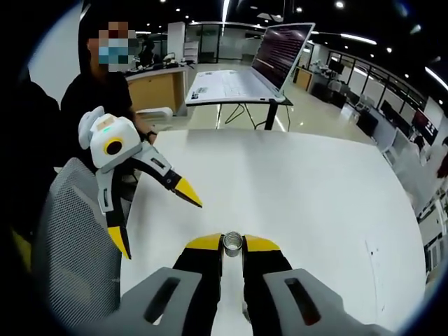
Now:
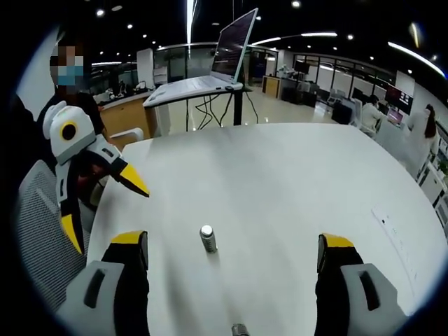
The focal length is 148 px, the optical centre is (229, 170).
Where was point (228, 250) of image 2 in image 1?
hidden
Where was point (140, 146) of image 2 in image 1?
[175, 136]
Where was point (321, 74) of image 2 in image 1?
[354, 77]
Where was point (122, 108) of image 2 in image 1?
[150, 80]
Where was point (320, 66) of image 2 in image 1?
[355, 69]
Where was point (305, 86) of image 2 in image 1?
[336, 85]
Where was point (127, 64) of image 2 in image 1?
[156, 35]
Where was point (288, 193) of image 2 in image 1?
[305, 214]
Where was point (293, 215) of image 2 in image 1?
[304, 234]
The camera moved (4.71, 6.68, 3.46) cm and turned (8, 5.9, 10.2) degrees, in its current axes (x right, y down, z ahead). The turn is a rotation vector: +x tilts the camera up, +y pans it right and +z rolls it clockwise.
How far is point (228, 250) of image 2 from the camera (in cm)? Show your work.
In image 1: hidden, so can't triangulate
Estimated depth ≈ 17.9 cm
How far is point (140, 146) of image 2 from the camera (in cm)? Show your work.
In image 1: (175, 136)
Lens distortion: too large to triangulate
Estimated depth ≈ 39.3 cm
